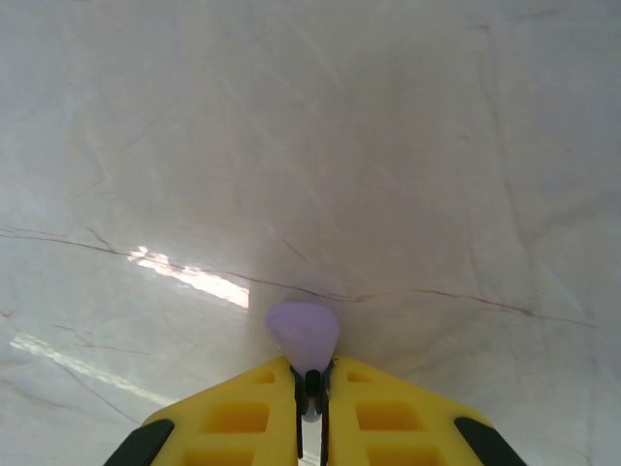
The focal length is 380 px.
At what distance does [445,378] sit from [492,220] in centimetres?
3.9

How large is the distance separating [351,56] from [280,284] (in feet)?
0.165

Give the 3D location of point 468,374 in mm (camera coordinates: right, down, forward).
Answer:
(38, 33, 89)

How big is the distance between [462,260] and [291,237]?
0.121 feet

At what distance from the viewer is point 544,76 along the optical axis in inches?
2.71

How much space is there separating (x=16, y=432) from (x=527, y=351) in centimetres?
14.4

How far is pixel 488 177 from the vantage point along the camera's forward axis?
7.5 centimetres

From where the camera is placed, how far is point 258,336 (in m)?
0.093

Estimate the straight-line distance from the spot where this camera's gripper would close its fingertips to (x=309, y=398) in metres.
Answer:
0.006

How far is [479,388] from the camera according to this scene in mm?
89

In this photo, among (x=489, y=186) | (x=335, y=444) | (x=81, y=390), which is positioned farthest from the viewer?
(x=81, y=390)

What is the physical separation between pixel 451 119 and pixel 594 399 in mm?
72

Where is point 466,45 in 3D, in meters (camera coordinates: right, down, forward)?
(0.029, -0.035, 0.069)

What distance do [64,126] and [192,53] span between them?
0.034 meters

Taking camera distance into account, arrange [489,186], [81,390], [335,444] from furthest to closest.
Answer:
[81,390] → [489,186] → [335,444]

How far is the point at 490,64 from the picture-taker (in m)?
0.070

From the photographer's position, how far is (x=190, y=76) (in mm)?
77

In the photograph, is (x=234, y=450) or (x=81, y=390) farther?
(x=81, y=390)

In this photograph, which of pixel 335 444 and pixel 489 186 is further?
pixel 489 186

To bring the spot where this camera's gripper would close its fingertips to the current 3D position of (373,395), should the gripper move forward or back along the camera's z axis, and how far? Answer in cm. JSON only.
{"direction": "back", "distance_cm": 2.3}

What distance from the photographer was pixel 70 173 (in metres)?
0.087

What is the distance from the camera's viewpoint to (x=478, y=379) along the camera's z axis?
0.089 meters

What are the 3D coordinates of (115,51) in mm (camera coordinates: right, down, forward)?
(-39, -38, 78)

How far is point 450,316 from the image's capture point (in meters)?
0.085

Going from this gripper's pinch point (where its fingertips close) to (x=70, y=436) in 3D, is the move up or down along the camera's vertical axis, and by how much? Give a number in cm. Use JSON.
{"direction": "down", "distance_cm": 2.5}

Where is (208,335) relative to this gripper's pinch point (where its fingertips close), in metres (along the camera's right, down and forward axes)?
(-0.026, -0.010, 0.002)

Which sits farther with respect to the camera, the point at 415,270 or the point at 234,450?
the point at 415,270
